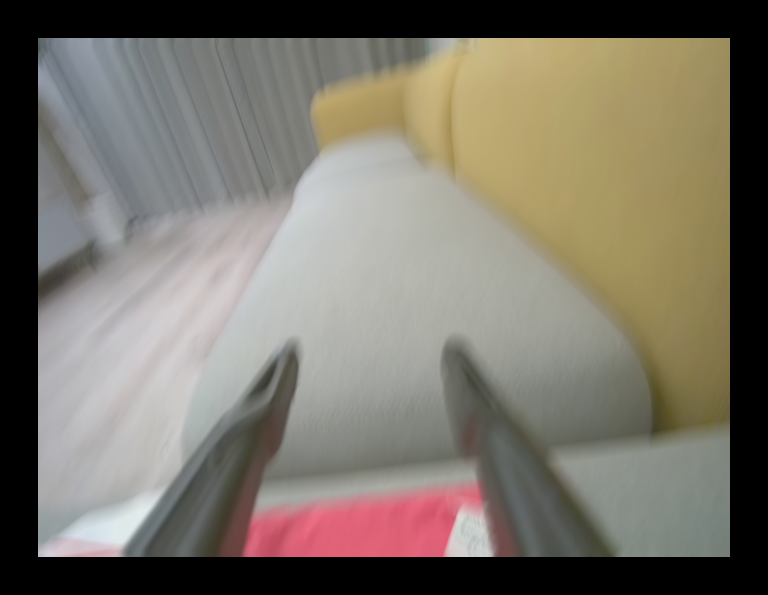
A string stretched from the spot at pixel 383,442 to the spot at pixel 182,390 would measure 34.4 inches.
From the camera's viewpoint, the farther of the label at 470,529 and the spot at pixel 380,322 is the spot at pixel 380,322.
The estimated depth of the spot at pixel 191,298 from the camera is 62.0 inches.
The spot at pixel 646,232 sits 16.0 inches from the camera.
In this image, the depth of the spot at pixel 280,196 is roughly 120.0 inches.
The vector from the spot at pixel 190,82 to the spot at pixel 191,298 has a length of 91.3 inches.
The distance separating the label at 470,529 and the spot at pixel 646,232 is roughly 14.7 inches.
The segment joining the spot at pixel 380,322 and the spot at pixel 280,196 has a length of 113.0 inches.
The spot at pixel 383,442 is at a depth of 14.6 inches.
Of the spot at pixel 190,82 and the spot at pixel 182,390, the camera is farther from the spot at pixel 190,82.
